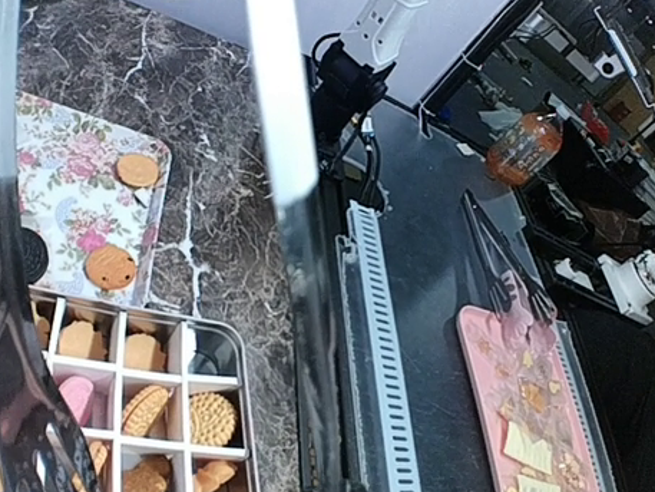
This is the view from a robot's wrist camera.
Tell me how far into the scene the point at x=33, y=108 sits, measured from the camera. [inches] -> 16
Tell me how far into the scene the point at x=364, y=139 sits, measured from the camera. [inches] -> 27
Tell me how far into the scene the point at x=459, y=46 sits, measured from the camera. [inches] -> 32
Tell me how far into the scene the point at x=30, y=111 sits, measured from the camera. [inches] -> 16
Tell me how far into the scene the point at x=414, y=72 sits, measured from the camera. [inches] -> 34
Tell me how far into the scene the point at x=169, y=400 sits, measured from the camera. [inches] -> 12
